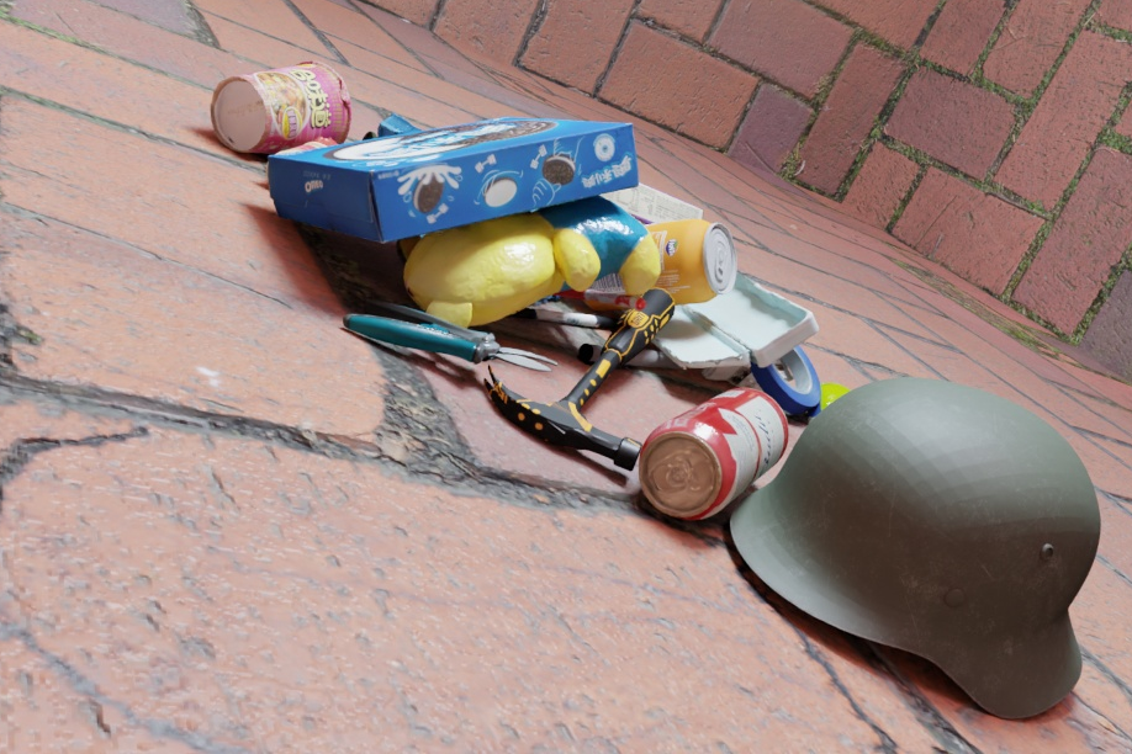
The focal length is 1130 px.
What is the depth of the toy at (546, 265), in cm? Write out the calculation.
Edge pixels: (405, 284), (656, 241)
Actual span ≈ 20.4 cm
Apparent span = sqrt((656 - 405)^2 + (284 - 241)^2) = 255 px
Distance = focal length * actual span / apparent span = 1130 * 20.4 / 255 = 90.4 cm
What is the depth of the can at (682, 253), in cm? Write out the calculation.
Edge pixels: (584, 291), (735, 280)
Actual span ≈ 14.5 cm
Apparent span = sqrt((735 - 584)^2 + (291 - 280)^2) = 151 px
Distance = focal length * actual span / apparent span = 1130 * 14.5 / 151 = 108.5 cm
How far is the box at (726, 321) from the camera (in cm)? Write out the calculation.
Edge pixels: (675, 362), (797, 304)
Actual span ≈ 12.7 cm
Apparent span = sqrt((797 - 675)^2 + (362 - 304)^2) = 135 px
Distance = focal length * actual span / apparent span = 1130 * 12.7 / 135 = 106.3 cm
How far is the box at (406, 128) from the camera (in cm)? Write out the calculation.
Edge pixels: (391, 113), (557, 291)
Actual span ≈ 22.9 cm
Apparent span = sqrt((557 - 391)^2 + (291 - 113)^2) = 243 px
Distance = focal length * actual span / apparent span = 1130 * 22.9 / 243 = 106.5 cm
